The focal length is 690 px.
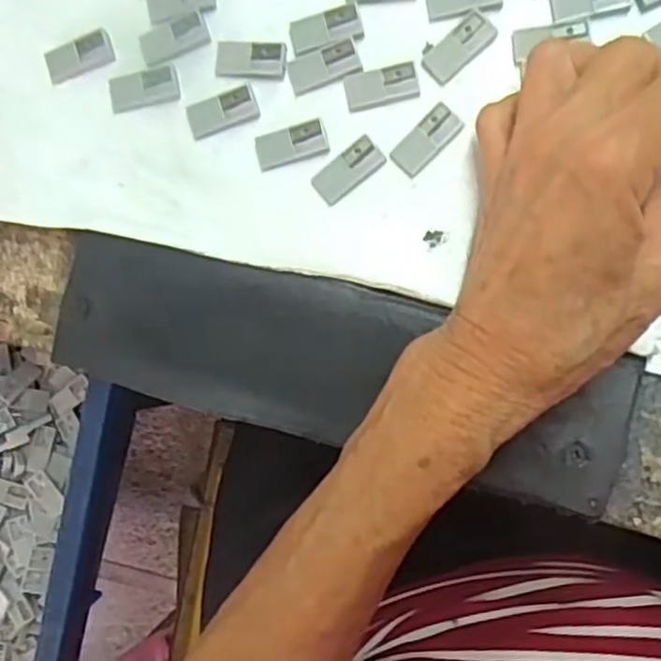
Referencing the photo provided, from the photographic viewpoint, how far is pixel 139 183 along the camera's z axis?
0.277 meters

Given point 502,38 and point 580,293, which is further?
point 502,38

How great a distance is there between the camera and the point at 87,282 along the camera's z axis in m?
0.266

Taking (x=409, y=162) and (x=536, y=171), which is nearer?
(x=536, y=171)

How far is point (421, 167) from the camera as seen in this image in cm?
26.2

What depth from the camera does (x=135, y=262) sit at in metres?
0.264

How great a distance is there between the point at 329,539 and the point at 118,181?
6.46 inches

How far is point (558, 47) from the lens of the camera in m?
0.220

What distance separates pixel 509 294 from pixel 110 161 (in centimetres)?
17.2

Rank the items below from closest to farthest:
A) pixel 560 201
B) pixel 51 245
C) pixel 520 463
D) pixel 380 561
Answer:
pixel 560 201
pixel 380 561
pixel 520 463
pixel 51 245

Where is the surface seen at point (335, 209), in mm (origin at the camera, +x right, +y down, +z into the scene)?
(2, -47, 266)

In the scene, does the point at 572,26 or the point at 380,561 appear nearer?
the point at 380,561

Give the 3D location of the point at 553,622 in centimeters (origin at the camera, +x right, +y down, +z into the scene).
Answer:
(9.1, 11.8, 28.1)

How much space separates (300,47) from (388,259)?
92 mm

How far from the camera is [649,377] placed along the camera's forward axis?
250mm

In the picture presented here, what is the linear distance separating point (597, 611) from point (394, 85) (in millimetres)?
227

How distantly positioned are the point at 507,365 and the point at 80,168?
0.618 feet

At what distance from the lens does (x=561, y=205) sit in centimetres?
18.8

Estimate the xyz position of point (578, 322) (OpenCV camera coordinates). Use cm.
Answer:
(6.9, -0.2, 19.1)

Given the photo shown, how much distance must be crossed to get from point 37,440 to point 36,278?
0.569ft

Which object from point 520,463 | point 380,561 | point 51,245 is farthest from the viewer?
point 51,245

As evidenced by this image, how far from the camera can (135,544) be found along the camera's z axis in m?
0.965

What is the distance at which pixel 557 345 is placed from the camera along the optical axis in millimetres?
192
